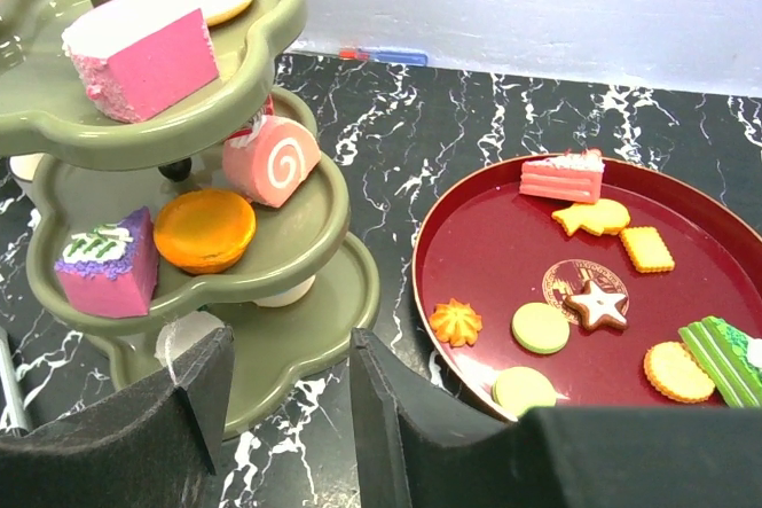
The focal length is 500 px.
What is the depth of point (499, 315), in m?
0.424
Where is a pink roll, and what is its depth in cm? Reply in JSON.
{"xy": [270, 157], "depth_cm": 31.4}
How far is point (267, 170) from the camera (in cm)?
31.6
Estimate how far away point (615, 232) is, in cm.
45.5
